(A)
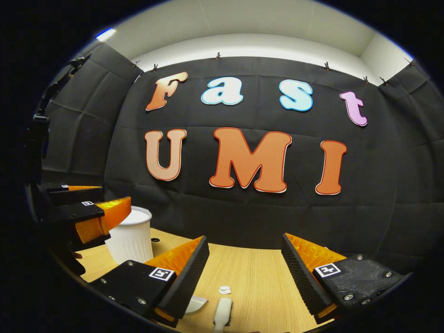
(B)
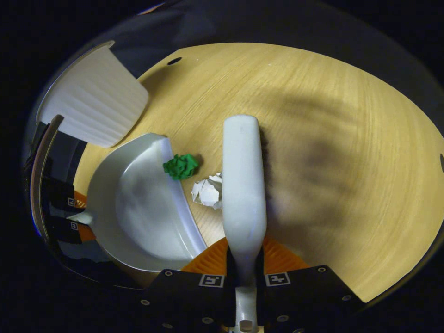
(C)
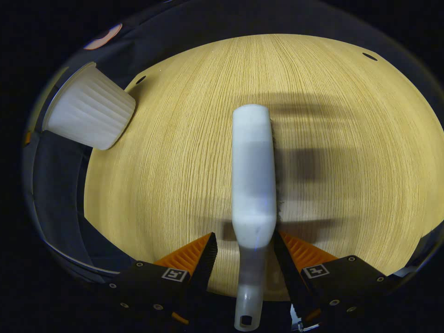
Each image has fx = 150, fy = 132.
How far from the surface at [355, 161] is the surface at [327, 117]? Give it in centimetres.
6.1 centimetres
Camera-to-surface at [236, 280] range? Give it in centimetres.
11.8 centimetres
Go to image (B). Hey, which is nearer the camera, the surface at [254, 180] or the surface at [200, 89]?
the surface at [254, 180]
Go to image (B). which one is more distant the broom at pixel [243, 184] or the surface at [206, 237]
the surface at [206, 237]
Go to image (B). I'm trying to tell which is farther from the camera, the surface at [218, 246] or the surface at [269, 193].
the surface at [269, 193]
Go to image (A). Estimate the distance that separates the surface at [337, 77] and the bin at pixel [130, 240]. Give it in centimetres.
138.4 centimetres
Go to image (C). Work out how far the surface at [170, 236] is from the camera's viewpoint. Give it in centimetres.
15.5 centimetres
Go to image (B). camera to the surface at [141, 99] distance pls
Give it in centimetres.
24.0 centimetres
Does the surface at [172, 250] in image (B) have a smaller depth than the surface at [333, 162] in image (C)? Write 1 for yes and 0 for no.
0
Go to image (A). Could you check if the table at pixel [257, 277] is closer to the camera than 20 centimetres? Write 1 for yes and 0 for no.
0
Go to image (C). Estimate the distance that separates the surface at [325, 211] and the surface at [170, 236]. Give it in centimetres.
17.3 centimetres
